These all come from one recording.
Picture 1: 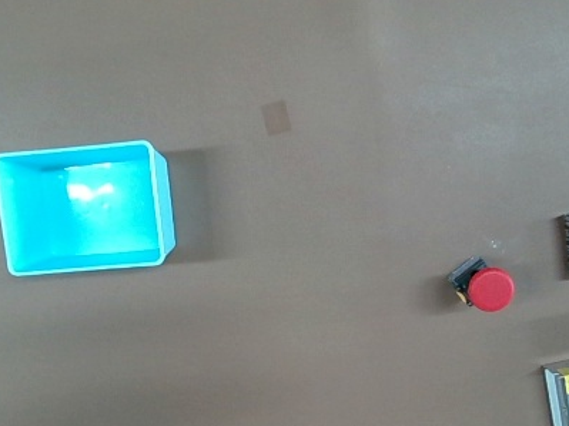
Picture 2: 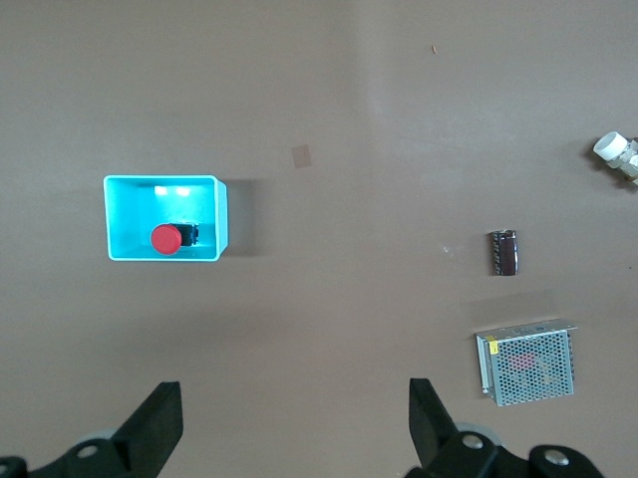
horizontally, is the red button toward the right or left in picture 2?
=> Left.
